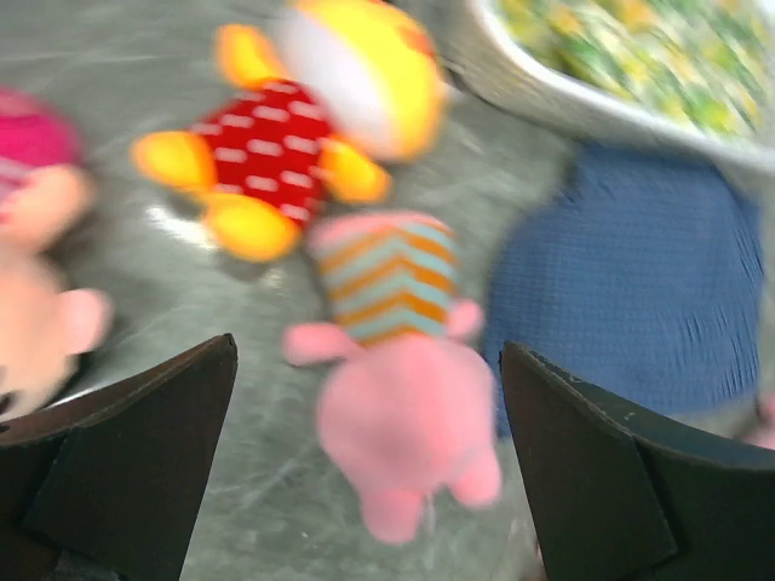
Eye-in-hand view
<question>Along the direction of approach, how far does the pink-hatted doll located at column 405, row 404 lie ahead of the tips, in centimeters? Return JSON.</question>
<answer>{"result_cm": 3.8}</answer>
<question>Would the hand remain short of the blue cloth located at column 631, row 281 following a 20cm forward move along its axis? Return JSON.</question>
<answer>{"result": false}</answer>
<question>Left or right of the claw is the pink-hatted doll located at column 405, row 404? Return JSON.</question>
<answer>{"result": "right"}</answer>
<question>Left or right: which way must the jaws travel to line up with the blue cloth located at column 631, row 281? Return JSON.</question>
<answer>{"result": "right"}</answer>
